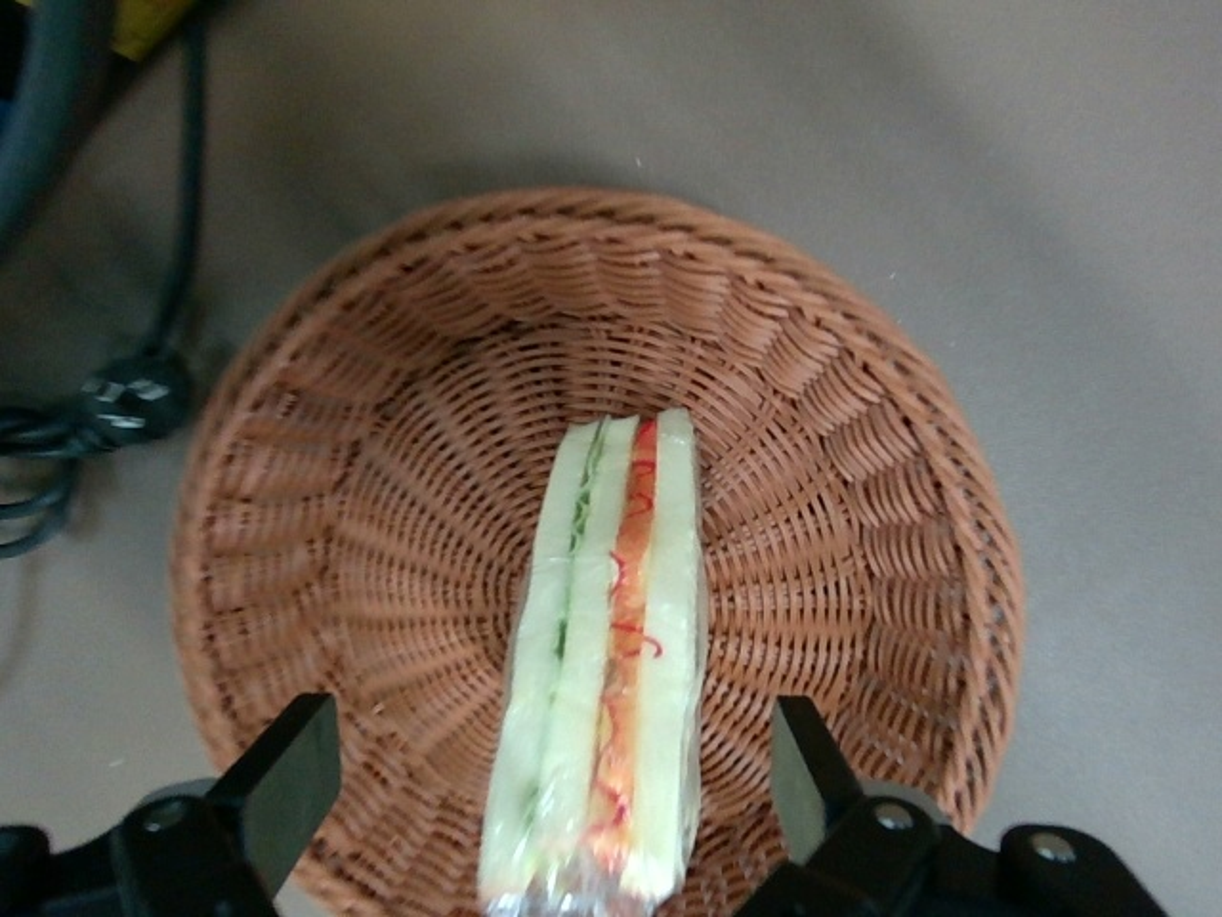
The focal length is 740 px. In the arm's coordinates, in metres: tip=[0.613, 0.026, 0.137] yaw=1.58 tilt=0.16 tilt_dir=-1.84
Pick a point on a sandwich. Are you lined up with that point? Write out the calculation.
Sandwich: at (606, 660)
Where the gripper would land: (595, 639)
Gap right in the image ~ 0.003 m
Gap up in the image ~ -0.005 m
Image right, in the arm's axes = (cos(yaw), sin(yaw)) = (cos(1.58), sin(1.58)) = (-0.009, 1.000)
Image up, in the arm's axes = (-sin(yaw), cos(yaw)) = (-1.000, -0.009)
Move = gap right * image right + gap up * image up = 0.003 * (-0.009, 1.000) + (-0.005) * (-1.000, -0.009) = (0.005, 0.003) m
New position = tip + move = (0.613, 0.026) + (0.005, 0.003) = (0.618, 0.029) m
Length of the move = sqrt(0.005**2 + 0.003**2) = 0.006 m
Lined up (within 0.02 m)? 0.006 < 0.02, so yes
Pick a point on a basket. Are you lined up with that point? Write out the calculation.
Basket: at (382, 497)
Where the gripper would land: (595, 639)
Gap right in the image ~ -0.101 m
Gap up in the image ~ 0.025 m
Image right, in the arm's axes = (cos(yaw), sin(yaw)) = (cos(1.58), sin(1.58)) = (-0.009, 1.000)
Image up, in the arm's axes = (-sin(yaw), cos(yaw)) = (-1.000, -0.009)
Move = gap right * image right + gap up * image up = -0.101 * (-0.009, 1.000) + 0.025 * (-1.000, -0.009) = (-0.024, -0.101) m
New position = tip + move = (0.613, 0.026) + (-0.024, -0.101) = (0.589, -0.075) m
Length of the move = sqrt((-0.024)**2 + (-0.101)**2) = 0.104 m
Lined up (within 0.02 m)? 0.104 >= 0.02, so no
